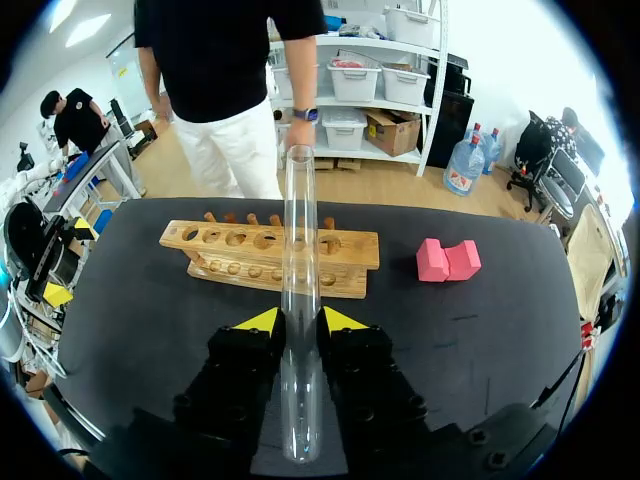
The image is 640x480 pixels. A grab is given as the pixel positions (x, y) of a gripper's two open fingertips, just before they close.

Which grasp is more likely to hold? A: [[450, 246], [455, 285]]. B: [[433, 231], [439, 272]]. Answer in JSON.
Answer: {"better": "A", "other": "finger_hits_object"}

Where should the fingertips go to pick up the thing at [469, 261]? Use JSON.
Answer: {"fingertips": [[444, 244], [452, 287]]}

